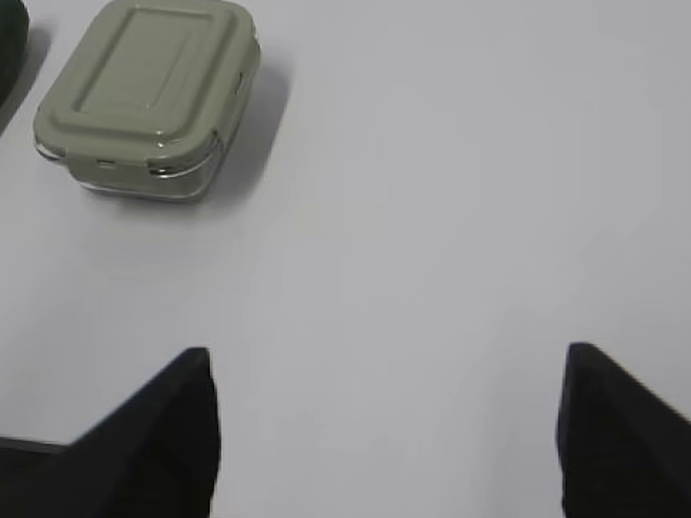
<question>What's nearer the camera in this picture, the point at x=170, y=124 or the point at x=29, y=170?</question>
<answer>The point at x=170, y=124</answer>
<question>How far are the point at x=29, y=170 and the lunch box located at x=149, y=74 from each other? (Unit: inches) No need to be exact.</question>
<answer>~4 in</answer>
<question>What's the camera-distance offset of the lunch box located at x=149, y=74 beyond the point at x=142, y=418? (Unit: inches) No need to be exact.</question>
<answer>~12 in</answer>
<question>How far away does the point at x=212, y=217 sit from the point where this was shot? (Unit: inches) No need to be exact.</question>
<answer>~17 in</answer>
